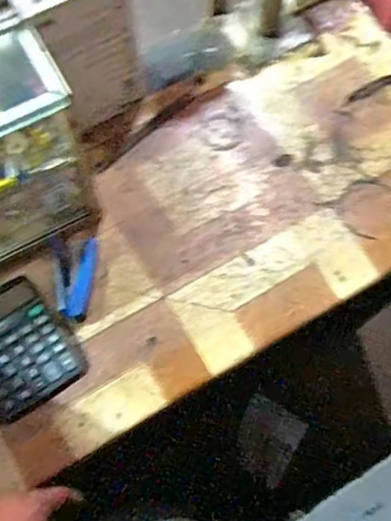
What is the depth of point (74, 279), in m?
0.674
